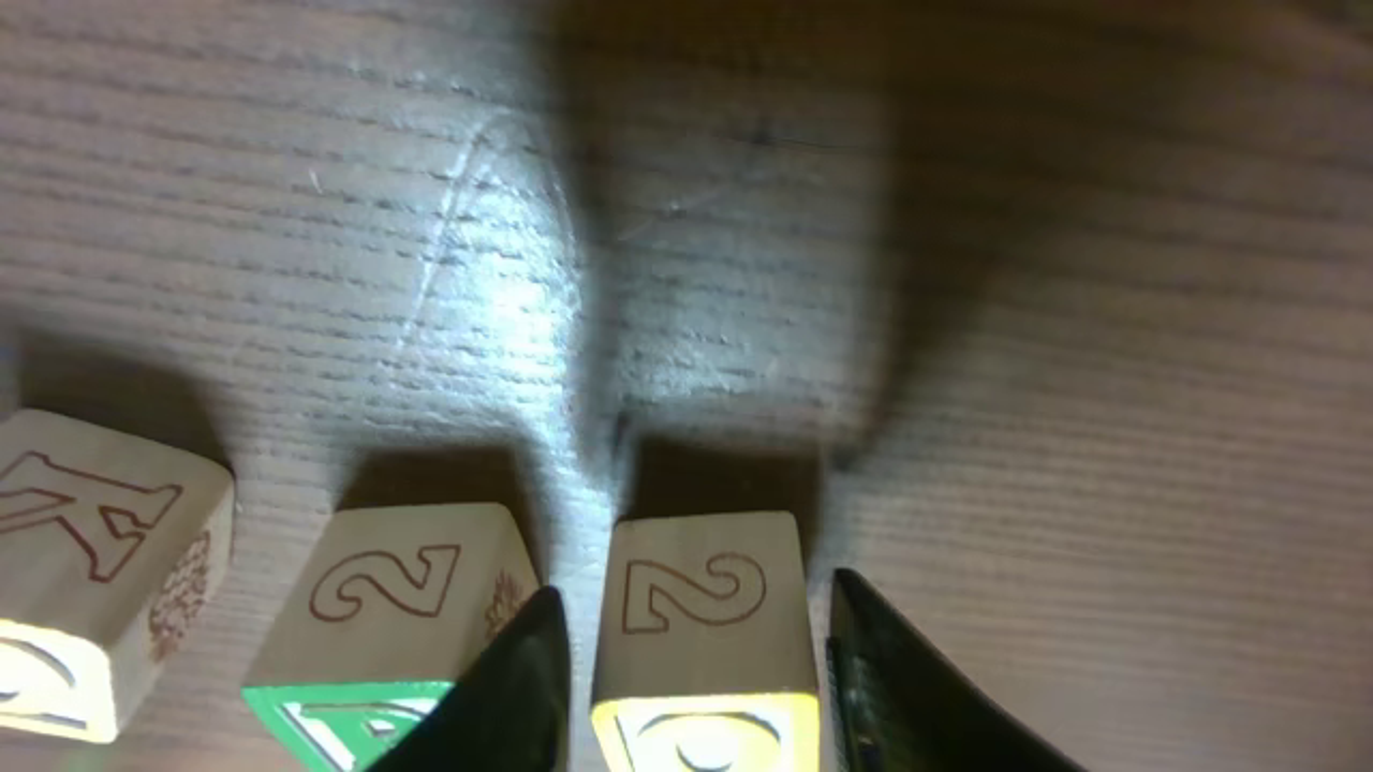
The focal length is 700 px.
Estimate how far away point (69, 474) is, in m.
0.094
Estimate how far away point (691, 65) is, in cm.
7.0
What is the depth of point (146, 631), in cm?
9.4
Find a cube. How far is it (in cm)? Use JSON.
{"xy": [702, 689], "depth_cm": 8.7}
